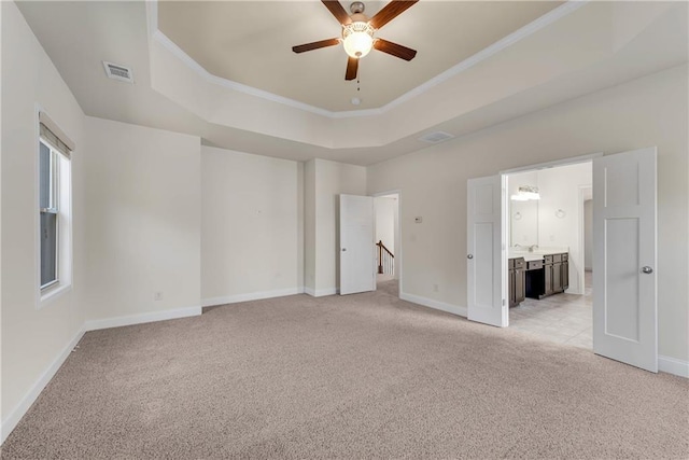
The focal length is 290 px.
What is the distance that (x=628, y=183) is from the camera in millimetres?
2836

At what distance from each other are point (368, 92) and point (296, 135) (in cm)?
131

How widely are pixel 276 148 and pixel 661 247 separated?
505cm

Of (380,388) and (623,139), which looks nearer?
(380,388)

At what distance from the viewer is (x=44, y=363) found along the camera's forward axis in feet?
8.08

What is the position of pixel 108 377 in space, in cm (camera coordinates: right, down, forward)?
(-211, 132, 262)

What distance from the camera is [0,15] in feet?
5.92

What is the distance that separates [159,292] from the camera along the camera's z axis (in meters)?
4.30

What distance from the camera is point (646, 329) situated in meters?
2.71

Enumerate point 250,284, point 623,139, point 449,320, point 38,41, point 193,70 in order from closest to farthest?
point 38,41 < point 623,139 < point 193,70 < point 449,320 < point 250,284

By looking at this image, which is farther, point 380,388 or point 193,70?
point 193,70

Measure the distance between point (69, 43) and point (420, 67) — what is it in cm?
339

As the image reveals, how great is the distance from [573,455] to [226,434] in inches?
82.5

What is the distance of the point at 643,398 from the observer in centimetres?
228

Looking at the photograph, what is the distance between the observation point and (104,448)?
176 centimetres

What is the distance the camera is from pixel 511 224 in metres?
7.22

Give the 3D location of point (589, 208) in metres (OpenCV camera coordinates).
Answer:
(8.30, -0.73, 9.94)

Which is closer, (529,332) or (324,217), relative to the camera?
(529,332)

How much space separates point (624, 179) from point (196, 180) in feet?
17.5

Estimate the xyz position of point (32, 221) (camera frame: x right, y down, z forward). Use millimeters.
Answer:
(-2407, -67, 2266)

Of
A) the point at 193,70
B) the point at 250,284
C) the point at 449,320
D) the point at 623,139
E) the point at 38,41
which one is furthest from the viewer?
the point at 250,284

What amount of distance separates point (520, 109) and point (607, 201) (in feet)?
4.63

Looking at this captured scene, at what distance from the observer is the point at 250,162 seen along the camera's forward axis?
556 centimetres
